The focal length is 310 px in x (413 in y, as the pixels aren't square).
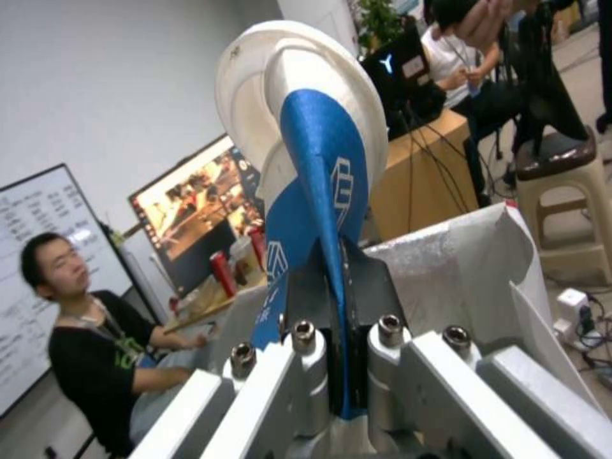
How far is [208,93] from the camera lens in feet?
13.29

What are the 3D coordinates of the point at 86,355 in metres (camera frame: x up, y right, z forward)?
(-0.400, -0.980, 1.358)

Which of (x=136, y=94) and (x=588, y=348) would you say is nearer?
(x=588, y=348)

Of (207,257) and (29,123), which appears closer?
(207,257)

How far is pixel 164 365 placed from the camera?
1.62 meters

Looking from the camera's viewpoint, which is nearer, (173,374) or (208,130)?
(173,374)

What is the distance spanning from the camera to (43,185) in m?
2.11

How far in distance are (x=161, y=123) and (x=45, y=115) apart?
108.2cm

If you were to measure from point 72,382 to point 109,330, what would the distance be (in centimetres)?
22.2

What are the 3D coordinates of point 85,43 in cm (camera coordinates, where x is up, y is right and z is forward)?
(129.2, -198.6, 272.2)

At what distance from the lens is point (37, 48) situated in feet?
7.78

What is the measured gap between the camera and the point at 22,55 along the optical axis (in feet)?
7.45

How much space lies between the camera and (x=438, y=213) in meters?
1.45

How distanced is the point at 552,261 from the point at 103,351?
214.3 centimetres

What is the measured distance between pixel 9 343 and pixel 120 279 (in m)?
0.77

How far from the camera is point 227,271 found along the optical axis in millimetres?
1246

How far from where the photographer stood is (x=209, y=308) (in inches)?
50.81
